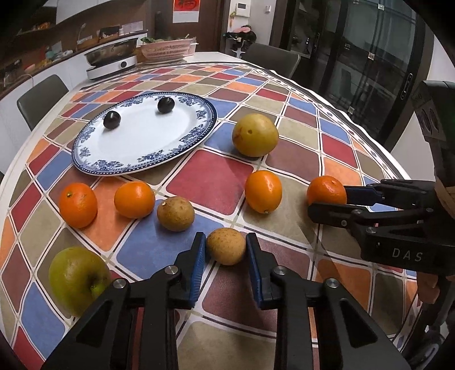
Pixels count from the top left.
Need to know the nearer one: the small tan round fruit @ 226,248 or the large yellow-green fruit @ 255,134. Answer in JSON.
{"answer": "small tan round fruit"}
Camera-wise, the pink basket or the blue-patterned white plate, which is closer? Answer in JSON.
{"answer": "blue-patterned white plate"}
